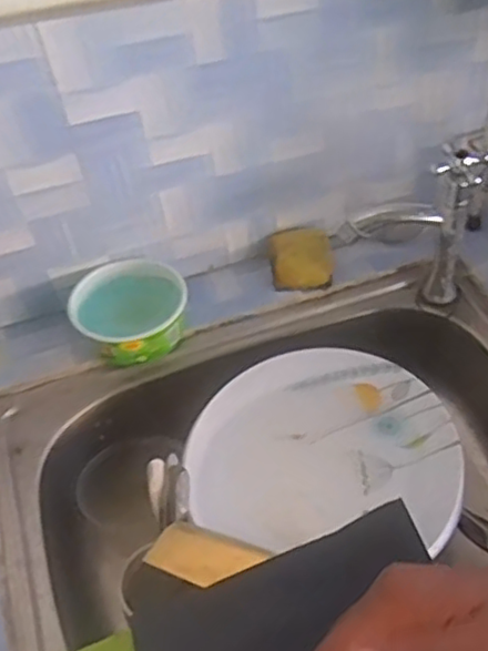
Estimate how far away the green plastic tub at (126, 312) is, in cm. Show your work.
Edges: (66, 309), (186, 309)
Physical size ≈ 12.2 cm
Apparent size = 186 - 66 = 120 px
Focal length ≈ 710 px
Distance = focal length × physical size / apparent size = 710 × 12.2 / 120 = 72.2 cm
